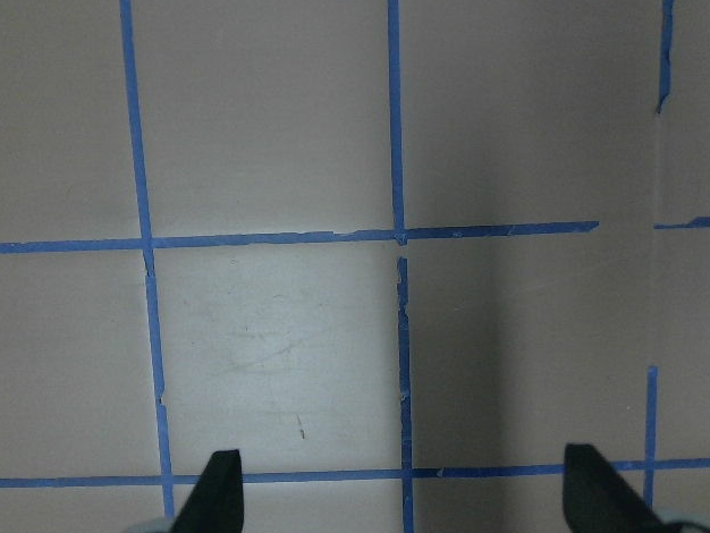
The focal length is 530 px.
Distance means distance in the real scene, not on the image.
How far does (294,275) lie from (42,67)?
0.972 ft

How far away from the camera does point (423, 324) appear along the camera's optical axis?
1.649ft

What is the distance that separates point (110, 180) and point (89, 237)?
58 millimetres

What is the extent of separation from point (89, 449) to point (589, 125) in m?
0.572

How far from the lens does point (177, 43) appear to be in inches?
18.72

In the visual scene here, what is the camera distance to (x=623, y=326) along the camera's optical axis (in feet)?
1.641

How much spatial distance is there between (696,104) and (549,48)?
14.5 cm

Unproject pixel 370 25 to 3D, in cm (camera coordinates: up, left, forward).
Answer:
(21.5, -1.4, 47.1)

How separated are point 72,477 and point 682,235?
63.9cm

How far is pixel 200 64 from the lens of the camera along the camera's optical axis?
1.565ft

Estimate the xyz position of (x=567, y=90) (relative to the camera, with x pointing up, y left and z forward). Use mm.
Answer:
(159, -192, 475)

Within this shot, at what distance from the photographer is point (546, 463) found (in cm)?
51.8

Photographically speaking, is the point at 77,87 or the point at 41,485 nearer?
the point at 77,87

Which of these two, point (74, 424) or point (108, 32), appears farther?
point (74, 424)

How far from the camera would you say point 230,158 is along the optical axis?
48.7 centimetres

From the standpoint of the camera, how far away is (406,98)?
1.567 feet

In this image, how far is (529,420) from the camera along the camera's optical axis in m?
0.512

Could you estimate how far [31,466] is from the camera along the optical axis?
1.727 ft

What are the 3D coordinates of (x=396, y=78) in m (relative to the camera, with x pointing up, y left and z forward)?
(0.170, -0.037, 0.476)

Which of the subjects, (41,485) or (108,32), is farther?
(41,485)

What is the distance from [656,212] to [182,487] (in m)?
0.529
